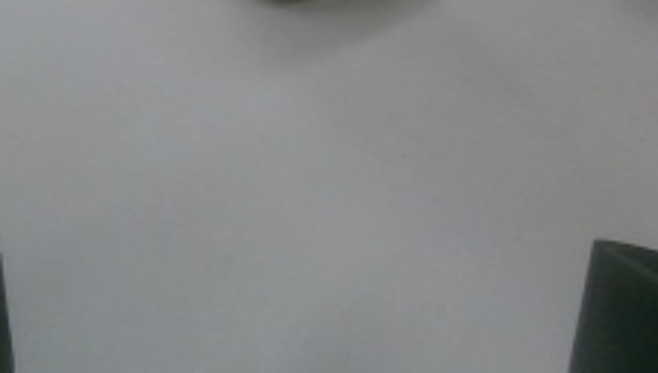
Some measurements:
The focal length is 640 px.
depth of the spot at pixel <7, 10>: 236 mm.
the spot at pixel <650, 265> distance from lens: 89 mm.
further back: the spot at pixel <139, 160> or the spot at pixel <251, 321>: The spot at pixel <139, 160>.
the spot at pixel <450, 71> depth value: 258 mm.
